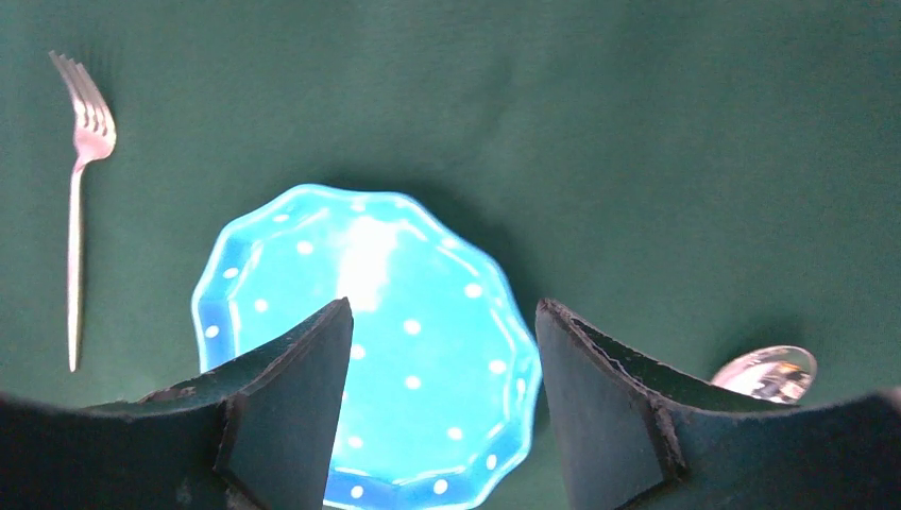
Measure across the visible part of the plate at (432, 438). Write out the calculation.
True span ≈ 18.7 cm
Opposite edges: (251, 212), (500, 478)
Span in the image = √((500 - 251)² + (478 - 212)²) = 364 px
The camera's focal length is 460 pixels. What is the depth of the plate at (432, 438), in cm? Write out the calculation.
Depth = focal length × true span / span in the image = 460 × 18.7 / 364 = 23.6 cm
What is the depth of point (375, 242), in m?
0.233
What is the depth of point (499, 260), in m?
0.227
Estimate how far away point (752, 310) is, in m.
0.206
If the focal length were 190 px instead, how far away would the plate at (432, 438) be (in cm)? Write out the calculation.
Depth = focal length × true span / span in the image = 190 × 18.7 / 364 = 9.8 cm
